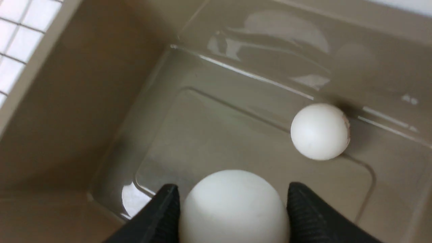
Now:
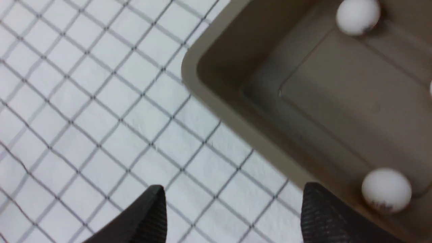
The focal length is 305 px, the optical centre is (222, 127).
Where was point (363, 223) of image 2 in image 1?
on the gripper
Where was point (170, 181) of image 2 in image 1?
out of view
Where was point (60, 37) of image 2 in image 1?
out of view
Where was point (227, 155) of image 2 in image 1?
out of view
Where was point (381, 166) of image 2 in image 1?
out of view
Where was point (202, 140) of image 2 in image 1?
out of view
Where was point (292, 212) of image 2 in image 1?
out of view
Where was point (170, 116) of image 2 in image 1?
out of view
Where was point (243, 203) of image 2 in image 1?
out of view
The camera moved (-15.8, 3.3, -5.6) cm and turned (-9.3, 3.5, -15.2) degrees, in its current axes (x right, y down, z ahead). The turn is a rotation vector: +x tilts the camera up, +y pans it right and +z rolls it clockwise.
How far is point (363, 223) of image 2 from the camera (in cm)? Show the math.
In image 1: it moves with the camera, so can't triangulate
Estimated depth ≈ 8.5 cm
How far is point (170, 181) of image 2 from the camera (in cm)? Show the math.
In image 1: out of view, so can't triangulate
Estimated depth ≈ 33.0 cm
